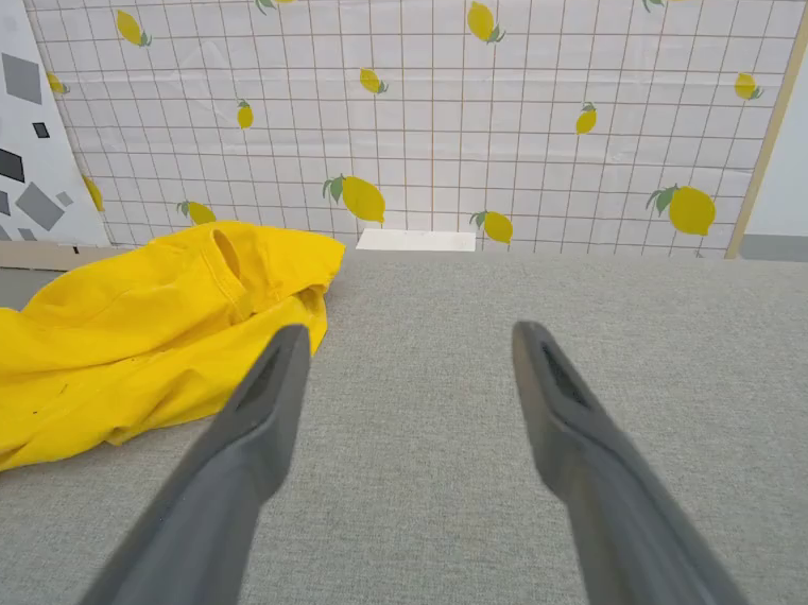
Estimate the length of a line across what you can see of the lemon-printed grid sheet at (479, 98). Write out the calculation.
True size ≈ 121.1 cm
Opposite edges: (58, 98), (776, 98)
Apparent size = 776 - 58 = 718 px
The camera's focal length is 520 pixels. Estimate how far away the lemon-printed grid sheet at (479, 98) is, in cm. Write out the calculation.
Depth = focal length × true size / apparent size = 520 × 121.1 / 718 = 87.7 cm
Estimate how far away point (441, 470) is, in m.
0.26
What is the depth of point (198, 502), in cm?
6.7
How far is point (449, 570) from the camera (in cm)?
21.8
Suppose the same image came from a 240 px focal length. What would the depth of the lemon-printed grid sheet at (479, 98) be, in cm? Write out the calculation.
Depth = focal length × true size / apparent size = 240 × 121.1 / 718 = 40.5 cm
